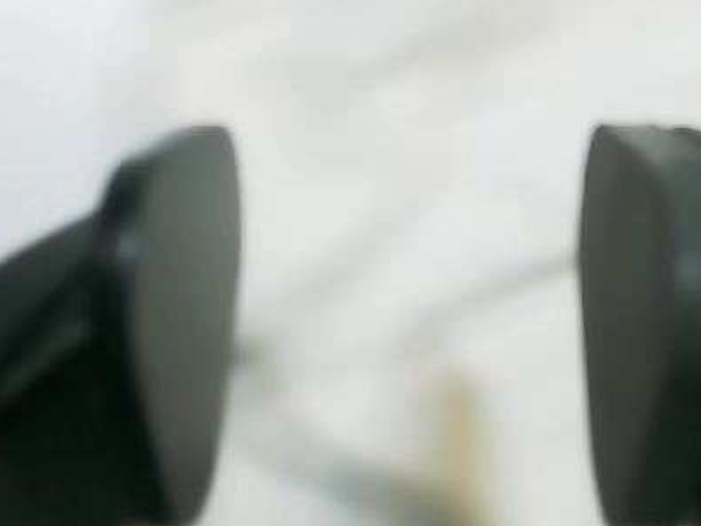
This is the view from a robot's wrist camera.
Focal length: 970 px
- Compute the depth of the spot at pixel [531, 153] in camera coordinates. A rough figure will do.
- 180 millimeters.
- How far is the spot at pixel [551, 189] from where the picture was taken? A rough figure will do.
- 180 millimeters.
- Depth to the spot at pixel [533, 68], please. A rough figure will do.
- 179 millimeters.
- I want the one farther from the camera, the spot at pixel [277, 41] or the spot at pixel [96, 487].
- The spot at pixel [277, 41].
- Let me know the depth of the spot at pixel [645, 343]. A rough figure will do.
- 89 millimeters.
